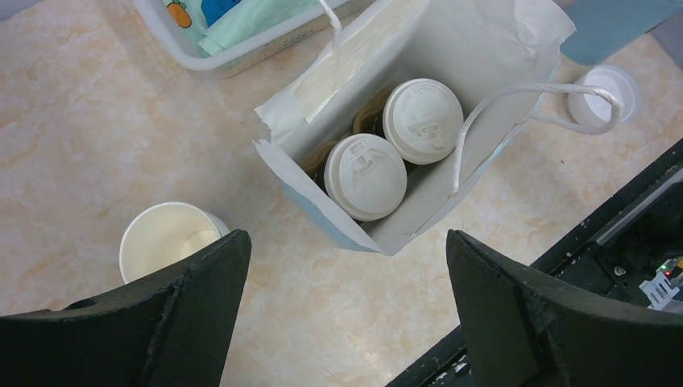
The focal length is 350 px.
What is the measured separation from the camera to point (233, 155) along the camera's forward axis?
478 mm

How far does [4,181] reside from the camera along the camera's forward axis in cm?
44.2

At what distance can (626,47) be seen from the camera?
0.573 m

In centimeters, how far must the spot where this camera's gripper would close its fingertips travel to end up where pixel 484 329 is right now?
6.4

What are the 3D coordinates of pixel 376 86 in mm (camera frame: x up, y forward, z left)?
(120, 392, -33)

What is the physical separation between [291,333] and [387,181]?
240mm

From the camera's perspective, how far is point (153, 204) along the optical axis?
456 mm

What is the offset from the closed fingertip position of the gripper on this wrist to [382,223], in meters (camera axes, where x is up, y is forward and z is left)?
(-0.012, 0.214, -0.036)

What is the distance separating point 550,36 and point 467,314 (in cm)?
24.1

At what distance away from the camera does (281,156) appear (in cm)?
23.2

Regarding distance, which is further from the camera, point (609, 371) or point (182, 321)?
point (182, 321)

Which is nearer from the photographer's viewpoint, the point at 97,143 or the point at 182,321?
the point at 182,321

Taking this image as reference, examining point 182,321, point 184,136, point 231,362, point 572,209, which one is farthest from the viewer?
point 572,209

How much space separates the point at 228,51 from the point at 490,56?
27.8 centimetres

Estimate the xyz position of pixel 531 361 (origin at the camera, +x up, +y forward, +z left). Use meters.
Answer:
(-0.039, 0.081, -0.043)

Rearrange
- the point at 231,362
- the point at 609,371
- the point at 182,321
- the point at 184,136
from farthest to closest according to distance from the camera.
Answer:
the point at 184,136 > the point at 231,362 > the point at 182,321 > the point at 609,371

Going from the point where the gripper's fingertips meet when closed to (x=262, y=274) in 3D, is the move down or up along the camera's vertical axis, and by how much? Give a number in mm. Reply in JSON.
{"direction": "down", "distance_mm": 86}

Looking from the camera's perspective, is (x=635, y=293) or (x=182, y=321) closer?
(x=182, y=321)

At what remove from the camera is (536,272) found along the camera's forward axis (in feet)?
0.316

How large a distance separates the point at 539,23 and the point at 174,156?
440 millimetres

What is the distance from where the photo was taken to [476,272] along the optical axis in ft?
0.376

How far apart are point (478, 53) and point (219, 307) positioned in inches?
12.48

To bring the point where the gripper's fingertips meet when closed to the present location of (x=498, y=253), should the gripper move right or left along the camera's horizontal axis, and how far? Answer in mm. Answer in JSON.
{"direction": "right", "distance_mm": 49}

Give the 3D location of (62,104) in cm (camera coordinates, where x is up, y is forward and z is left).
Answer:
(12.1, 46.5, 38.5)

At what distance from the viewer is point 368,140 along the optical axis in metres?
0.351

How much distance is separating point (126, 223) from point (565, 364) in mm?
503

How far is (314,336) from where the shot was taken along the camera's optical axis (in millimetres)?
448
